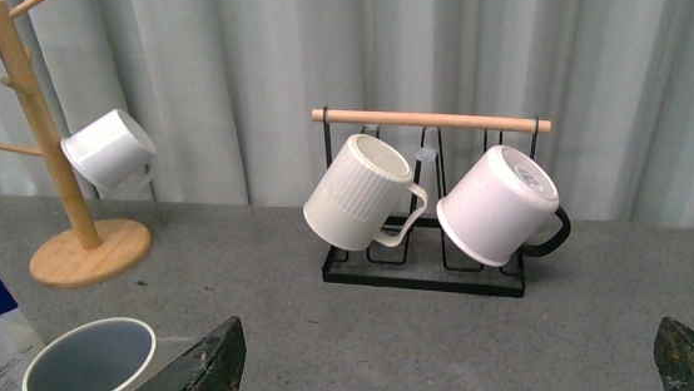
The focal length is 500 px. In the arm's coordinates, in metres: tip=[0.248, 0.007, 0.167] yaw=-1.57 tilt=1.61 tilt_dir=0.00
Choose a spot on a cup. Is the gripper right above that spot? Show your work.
Cup: at (363, 186)
Spot straight below the gripper: below the image
Gap right in the image ≈ -0.047 m
Gap up in the image ≈ 0.358 m
Image right, in the arm's axes = (cos(yaw), sin(yaw)) = (cos(-1.57), sin(-1.57)) = (0.001, -1.000)
Image up, in the arm's axes = (-sin(yaw), cos(yaw)) = (1.000, 0.001)
Move = gap right * image right + gap up * image up = -0.047 * (0.001, -1.000) + 0.358 * (1.000, 0.001) = (0.358, 0.047) m
Target = tip + move = (0.248, 0.007) + (0.358, 0.047) = (0.606, 0.054) m
Length of the move = sqrt(0.358^2 + 0.047^2) = 0.361 m
Lined up (within 0.02 m)? 0.361 >= 0.02, so no
